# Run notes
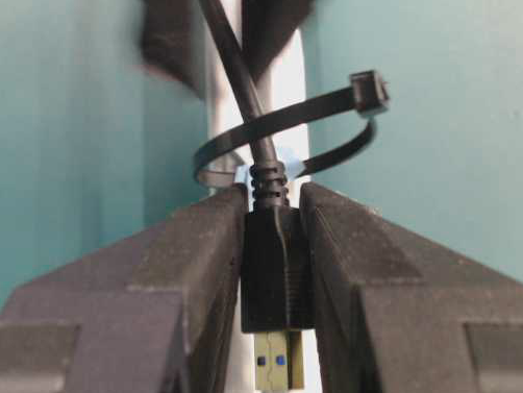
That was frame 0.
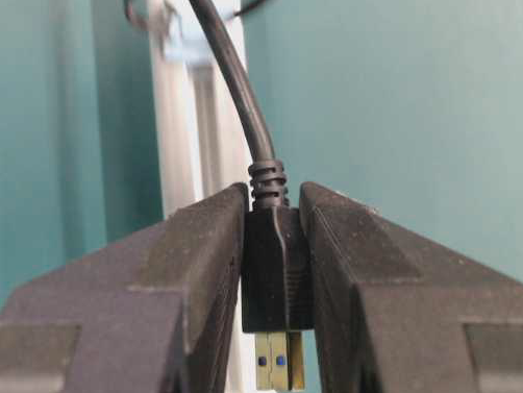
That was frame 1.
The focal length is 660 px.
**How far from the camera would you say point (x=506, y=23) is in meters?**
0.255

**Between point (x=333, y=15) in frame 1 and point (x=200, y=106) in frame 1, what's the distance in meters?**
0.071

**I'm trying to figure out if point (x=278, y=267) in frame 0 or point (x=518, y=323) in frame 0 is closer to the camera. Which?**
point (x=518, y=323) in frame 0

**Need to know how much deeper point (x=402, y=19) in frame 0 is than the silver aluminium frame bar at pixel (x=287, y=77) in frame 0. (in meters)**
0.041

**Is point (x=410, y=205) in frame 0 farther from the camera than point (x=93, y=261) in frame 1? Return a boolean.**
true

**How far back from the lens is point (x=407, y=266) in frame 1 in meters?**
0.089

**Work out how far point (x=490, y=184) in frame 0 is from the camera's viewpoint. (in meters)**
0.236

